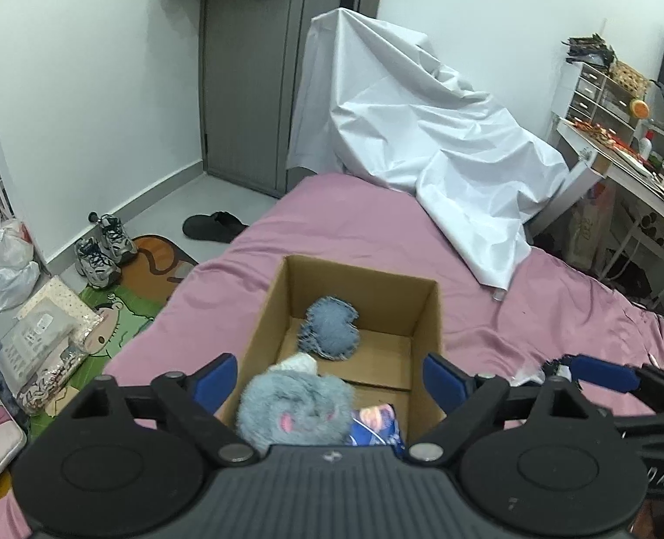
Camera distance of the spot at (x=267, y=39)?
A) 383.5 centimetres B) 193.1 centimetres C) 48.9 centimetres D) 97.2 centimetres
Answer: D
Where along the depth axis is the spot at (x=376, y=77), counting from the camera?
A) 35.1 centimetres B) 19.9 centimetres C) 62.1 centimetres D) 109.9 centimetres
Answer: C
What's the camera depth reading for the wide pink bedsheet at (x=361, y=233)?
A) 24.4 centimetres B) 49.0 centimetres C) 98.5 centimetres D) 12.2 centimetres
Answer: B
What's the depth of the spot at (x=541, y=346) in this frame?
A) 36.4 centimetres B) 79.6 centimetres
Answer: A
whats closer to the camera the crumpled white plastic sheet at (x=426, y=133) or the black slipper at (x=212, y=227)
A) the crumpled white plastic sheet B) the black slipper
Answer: A
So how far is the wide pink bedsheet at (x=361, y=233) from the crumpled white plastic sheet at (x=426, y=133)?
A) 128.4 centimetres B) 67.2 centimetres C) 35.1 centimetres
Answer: C
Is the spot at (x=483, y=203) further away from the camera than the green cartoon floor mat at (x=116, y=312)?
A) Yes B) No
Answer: B
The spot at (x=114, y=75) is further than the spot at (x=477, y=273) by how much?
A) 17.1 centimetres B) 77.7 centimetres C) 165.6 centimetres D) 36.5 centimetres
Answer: D
